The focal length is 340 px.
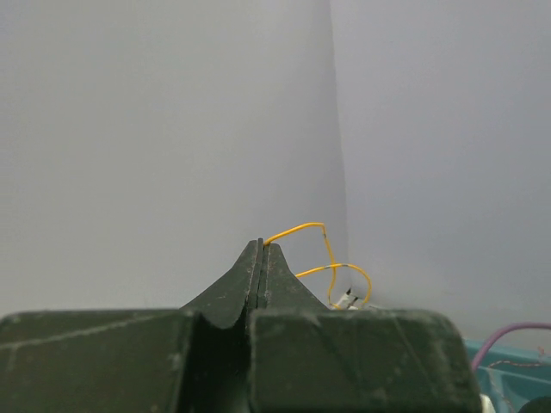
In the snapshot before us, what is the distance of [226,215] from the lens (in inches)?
22.25

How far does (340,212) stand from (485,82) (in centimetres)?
41.1

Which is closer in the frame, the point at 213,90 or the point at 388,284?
the point at 213,90

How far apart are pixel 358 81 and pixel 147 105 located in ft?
1.519

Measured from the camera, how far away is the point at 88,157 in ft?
1.263

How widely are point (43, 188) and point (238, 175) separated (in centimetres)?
28.3

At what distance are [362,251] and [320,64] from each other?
1.570 ft

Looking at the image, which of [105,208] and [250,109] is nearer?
[105,208]

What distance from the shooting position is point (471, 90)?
58.6 cm

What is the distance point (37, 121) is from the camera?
1.121ft

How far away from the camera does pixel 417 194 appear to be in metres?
0.726

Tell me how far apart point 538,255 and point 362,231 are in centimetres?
36.6

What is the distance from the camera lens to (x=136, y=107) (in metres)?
0.416

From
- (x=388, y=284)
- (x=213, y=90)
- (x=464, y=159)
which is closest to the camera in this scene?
(x=213, y=90)

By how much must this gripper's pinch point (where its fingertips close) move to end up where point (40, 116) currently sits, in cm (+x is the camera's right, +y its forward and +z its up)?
(-23.9, 19.3, 11.4)

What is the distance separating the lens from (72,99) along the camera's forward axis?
1.186 feet

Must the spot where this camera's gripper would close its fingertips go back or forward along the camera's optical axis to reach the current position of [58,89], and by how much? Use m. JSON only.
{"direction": "forward", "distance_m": 0.201}

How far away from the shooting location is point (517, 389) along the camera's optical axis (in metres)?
0.597

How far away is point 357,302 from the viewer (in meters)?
0.930

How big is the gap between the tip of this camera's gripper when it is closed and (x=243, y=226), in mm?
453

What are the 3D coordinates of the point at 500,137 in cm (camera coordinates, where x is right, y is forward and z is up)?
(39.1, 58.5, 13.0)

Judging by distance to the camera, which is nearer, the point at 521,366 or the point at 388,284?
the point at 521,366

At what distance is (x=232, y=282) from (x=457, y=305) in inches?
32.43

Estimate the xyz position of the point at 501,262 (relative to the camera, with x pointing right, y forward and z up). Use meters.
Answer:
(0.448, 0.669, -0.103)

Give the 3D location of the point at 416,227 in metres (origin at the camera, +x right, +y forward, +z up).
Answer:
(0.314, 0.762, -0.037)

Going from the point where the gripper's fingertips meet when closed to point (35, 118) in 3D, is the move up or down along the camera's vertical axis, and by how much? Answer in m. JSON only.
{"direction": "up", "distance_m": 0.111}

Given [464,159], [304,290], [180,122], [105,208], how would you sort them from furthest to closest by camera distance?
[464,159] → [180,122] → [105,208] → [304,290]
